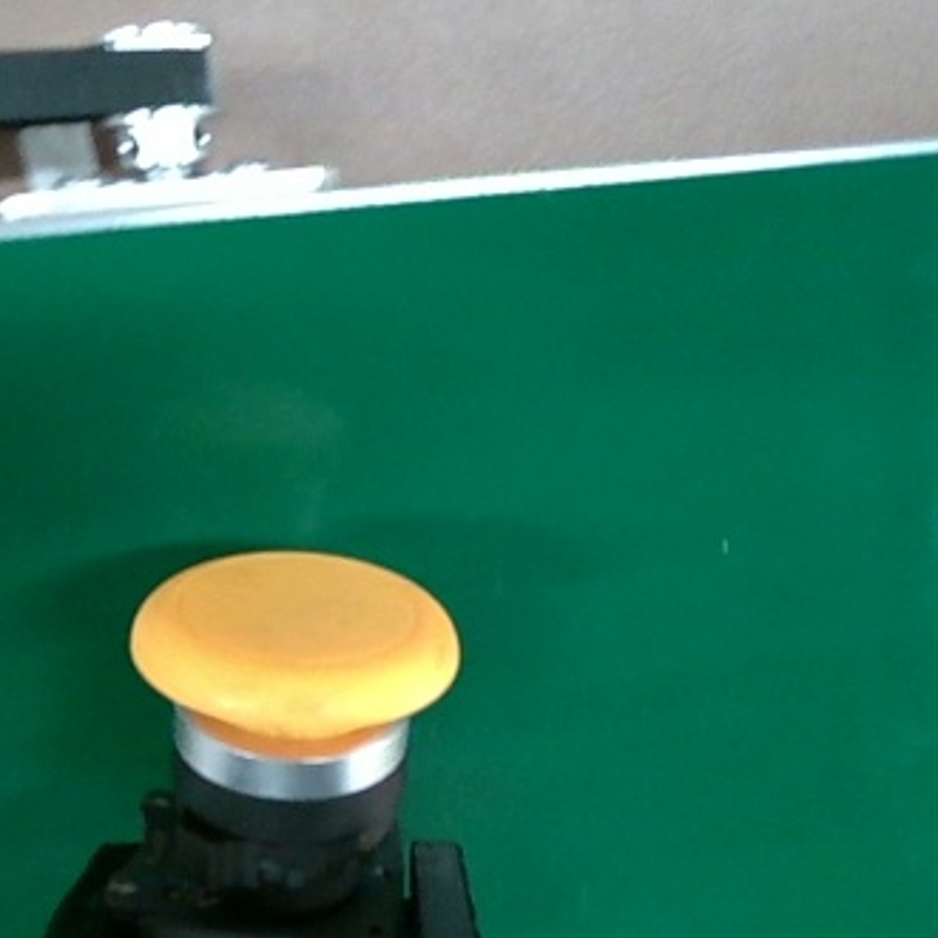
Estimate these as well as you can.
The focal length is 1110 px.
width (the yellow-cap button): 4.1 cm.
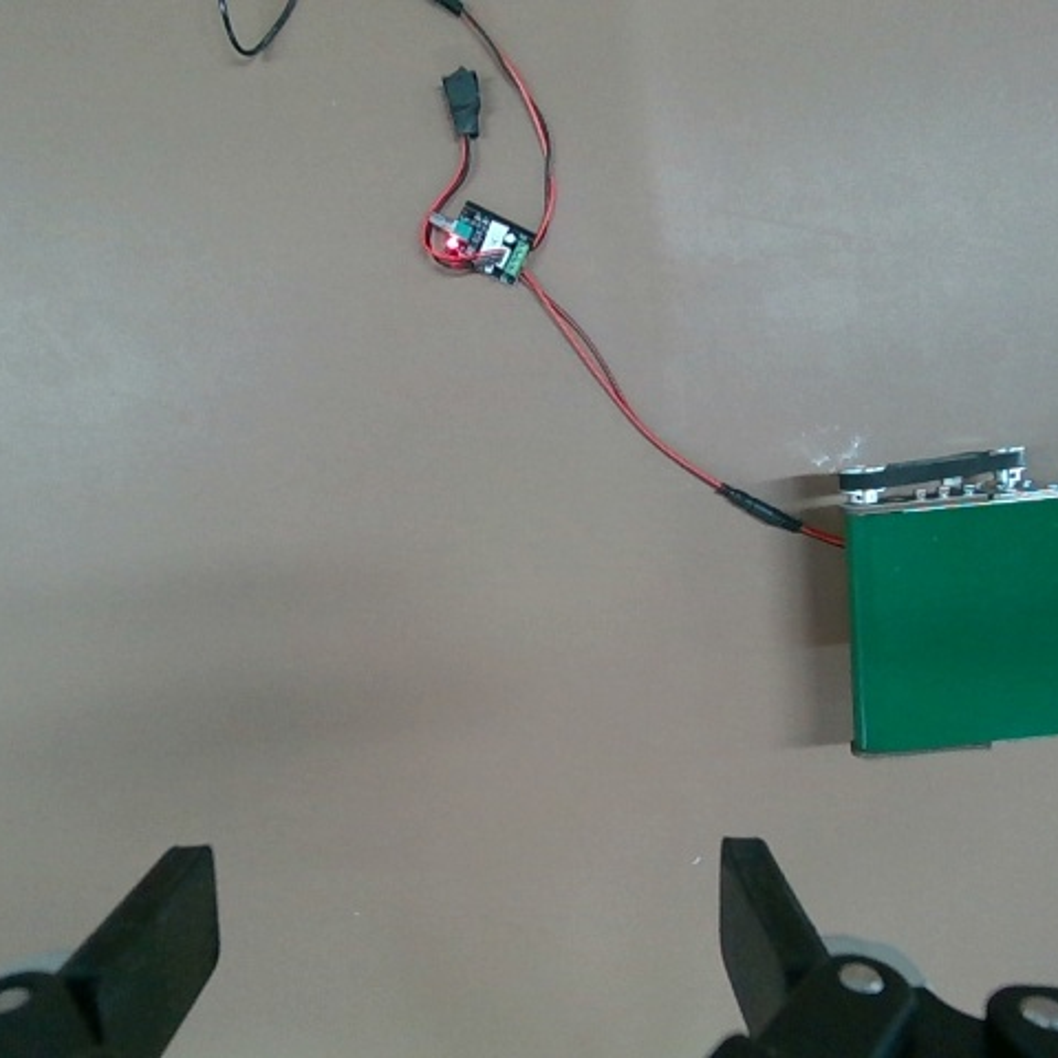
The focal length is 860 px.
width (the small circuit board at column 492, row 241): 3.5 cm.
